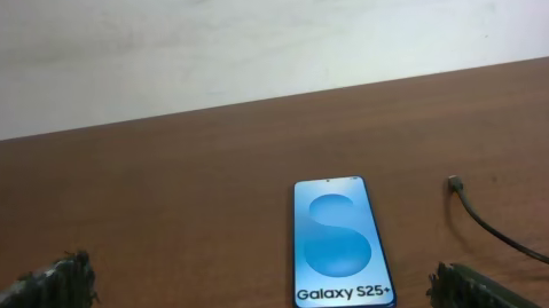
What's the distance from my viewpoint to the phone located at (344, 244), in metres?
Its depth is about 0.324 metres.
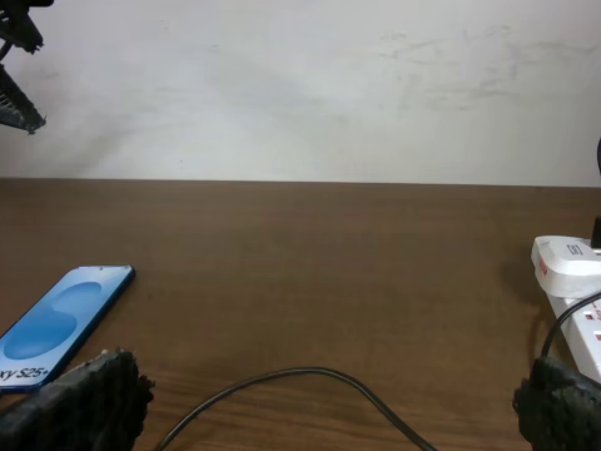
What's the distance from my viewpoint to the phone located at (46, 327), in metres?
Its depth is about 0.380 metres.
